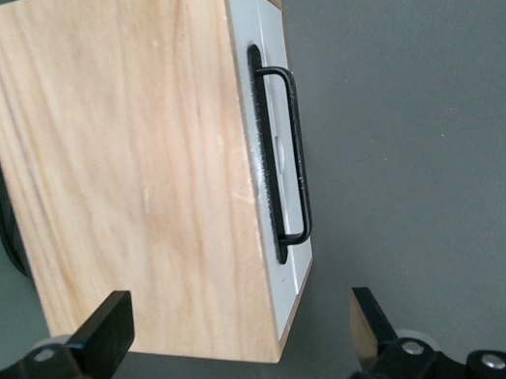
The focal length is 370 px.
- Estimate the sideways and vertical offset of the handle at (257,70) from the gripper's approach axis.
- right: 0.3 cm and up: 13.5 cm
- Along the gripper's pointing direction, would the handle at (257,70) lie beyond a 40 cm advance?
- no
